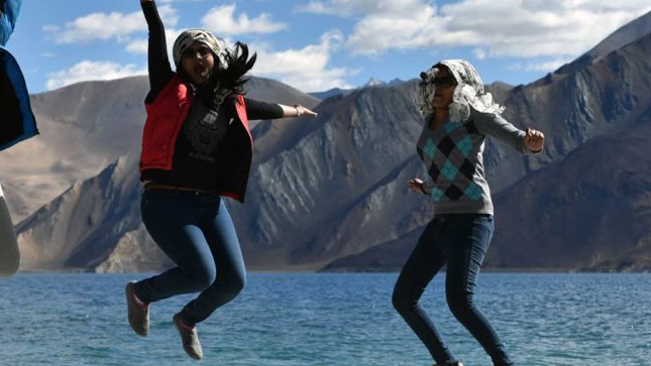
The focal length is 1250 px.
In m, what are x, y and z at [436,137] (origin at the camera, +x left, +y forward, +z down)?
(-0.78, 8.87, -0.32)

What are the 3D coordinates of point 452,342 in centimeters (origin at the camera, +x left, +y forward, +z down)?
(-335, 3321, 421)

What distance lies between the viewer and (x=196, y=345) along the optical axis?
29.0 feet

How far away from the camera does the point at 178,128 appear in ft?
26.0

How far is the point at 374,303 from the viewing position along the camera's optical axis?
70.3 m

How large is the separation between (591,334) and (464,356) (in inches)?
390

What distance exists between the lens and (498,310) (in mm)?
57529

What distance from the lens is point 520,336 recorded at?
35.4 metres

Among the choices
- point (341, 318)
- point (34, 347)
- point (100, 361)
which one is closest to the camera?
point (100, 361)

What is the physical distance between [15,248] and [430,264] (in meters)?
2.92

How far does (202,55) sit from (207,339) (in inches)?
1044

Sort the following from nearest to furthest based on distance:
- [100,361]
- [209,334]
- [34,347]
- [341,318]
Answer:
[100,361]
[34,347]
[209,334]
[341,318]

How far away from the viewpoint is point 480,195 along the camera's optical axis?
8.76m

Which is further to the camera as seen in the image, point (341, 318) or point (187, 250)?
point (341, 318)

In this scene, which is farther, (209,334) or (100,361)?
(209,334)

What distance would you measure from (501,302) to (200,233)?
60772 mm

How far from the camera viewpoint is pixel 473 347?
3071 centimetres

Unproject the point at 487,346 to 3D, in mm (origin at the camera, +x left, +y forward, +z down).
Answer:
(-1177, 9124, 1185)

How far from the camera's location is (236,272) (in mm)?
8372

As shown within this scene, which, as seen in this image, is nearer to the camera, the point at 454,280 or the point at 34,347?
the point at 454,280

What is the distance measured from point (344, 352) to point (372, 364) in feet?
13.4

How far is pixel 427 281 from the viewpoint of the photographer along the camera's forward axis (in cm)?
906

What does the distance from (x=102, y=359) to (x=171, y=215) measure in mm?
18003
